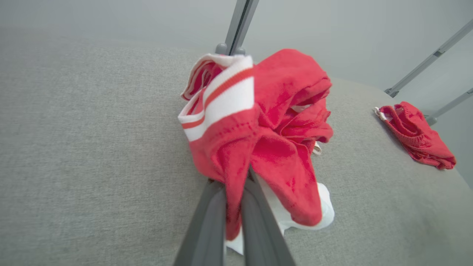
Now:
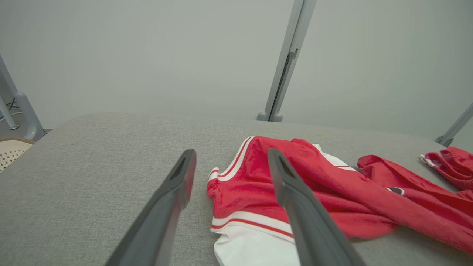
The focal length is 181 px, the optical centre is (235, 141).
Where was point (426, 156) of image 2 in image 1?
[381, 109]
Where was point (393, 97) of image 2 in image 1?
[361, 43]
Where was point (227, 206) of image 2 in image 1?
moved
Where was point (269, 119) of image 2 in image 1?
[229, 53]
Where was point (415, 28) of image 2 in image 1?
out of view
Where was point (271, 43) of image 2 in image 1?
out of view
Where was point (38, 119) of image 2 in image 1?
out of view
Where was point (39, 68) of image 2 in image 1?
out of view
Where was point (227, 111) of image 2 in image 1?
[177, 38]
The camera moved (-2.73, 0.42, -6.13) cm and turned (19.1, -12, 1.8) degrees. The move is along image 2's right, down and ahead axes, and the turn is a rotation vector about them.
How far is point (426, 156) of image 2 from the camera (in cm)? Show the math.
In image 1: (381, 109)
Lens distortion: too large to triangulate
Estimated depth: about 37.8 cm
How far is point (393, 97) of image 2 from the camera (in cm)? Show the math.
In image 1: (361, 43)
Lens distortion: too large to triangulate
Estimated depth: about 75.8 cm
